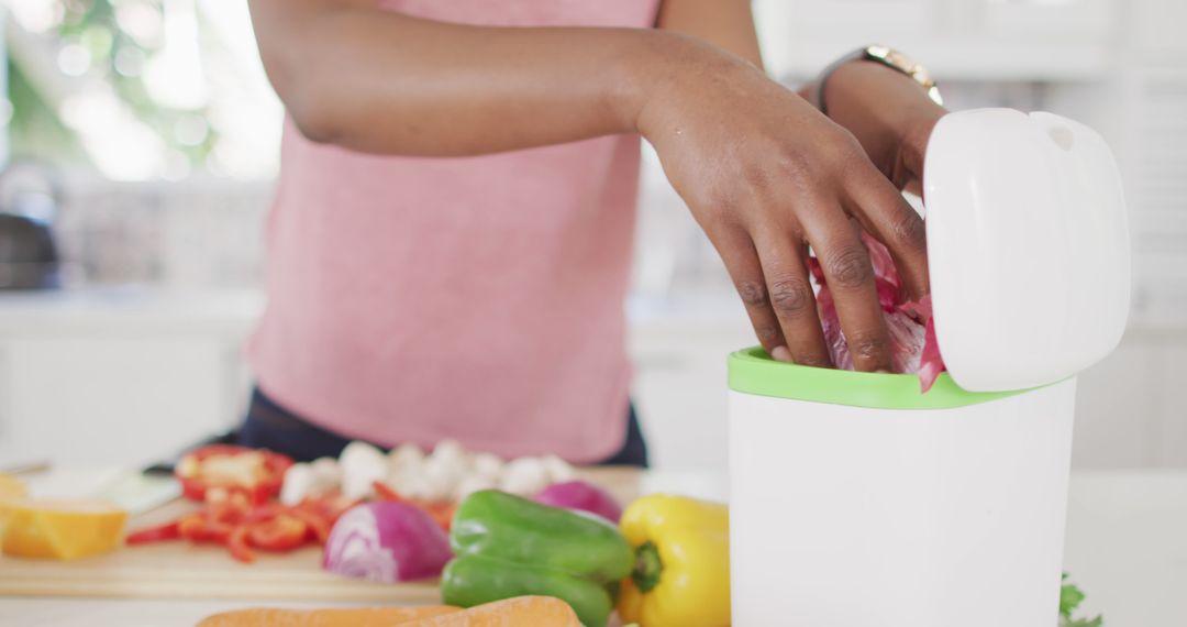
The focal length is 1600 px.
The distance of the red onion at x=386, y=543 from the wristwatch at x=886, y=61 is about 440 millimeters.
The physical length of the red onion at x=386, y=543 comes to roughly 77 millimeters.
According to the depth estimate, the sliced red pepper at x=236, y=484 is 1169 millimeters from the camera.
